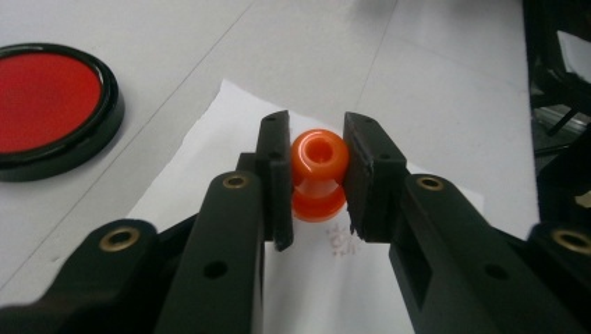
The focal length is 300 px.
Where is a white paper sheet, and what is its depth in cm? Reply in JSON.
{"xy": [331, 285], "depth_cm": 12.3}
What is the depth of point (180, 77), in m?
0.164
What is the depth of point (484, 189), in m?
0.161
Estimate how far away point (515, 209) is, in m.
0.158
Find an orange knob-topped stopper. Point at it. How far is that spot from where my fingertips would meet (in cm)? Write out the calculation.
Where the fingertips would meet: at (308, 154), depth ≈ 10.8 cm
Orange knob-topped stopper: at (318, 148), depth ≈ 9.9 cm
Forward = object depth - fingertip depth = 9.9 - 10.8 = -0.9 cm
Right of the fingertips ≈ 0.3 cm
Down from the fingertips ≈ -0.2 cm
Distance = √(forward² + right² + down²) = √((-0.9)² + 0.3² + (-0.2)²) = 1.0 cm
